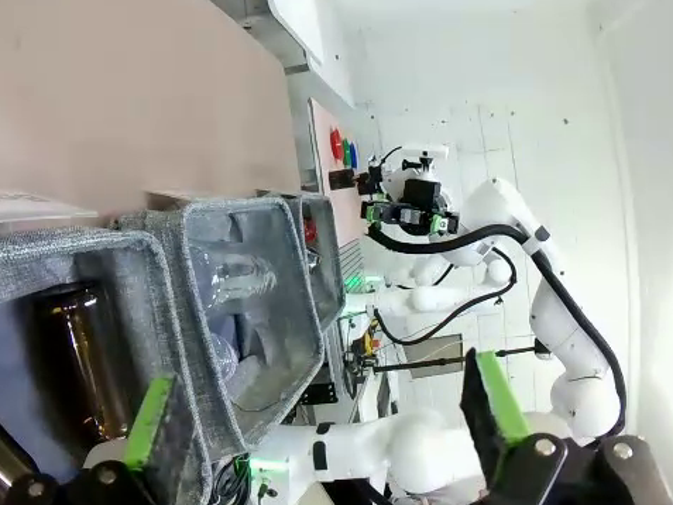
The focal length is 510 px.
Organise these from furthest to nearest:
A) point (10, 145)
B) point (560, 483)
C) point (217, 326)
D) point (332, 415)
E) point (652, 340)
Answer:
point (652, 340)
point (332, 415)
point (217, 326)
point (10, 145)
point (560, 483)

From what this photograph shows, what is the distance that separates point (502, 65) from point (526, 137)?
1.805ft

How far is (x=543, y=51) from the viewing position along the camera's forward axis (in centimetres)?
335.3

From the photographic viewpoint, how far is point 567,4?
3.166 meters

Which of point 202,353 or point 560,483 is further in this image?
point 202,353

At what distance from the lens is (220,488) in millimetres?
812

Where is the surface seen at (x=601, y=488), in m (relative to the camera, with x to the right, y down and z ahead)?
(0.054, 0.047, 0.086)

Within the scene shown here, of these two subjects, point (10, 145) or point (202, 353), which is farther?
point (202, 353)

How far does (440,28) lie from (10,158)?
3.645m

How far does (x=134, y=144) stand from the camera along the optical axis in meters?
0.476

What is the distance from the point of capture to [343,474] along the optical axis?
0.909 m

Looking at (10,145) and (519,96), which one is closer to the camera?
(10,145)

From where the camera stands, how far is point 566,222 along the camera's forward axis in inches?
136.85

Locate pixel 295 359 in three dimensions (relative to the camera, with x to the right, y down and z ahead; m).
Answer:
(-0.053, 0.140, 0.661)

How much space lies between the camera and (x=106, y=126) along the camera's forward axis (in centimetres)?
42.8

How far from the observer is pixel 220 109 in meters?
0.708

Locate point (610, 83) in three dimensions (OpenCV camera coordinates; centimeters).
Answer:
(207.7, -124.8, 333.4)

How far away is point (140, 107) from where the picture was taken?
0.491m

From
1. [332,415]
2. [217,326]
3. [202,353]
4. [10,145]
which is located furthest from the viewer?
[332,415]

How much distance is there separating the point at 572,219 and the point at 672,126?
3.408ft

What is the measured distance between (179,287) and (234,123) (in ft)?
1.438

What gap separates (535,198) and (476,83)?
92.3cm

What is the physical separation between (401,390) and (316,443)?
2.699m
